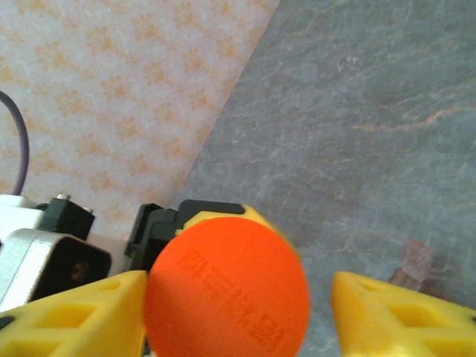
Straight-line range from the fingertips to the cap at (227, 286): 0.9 cm.
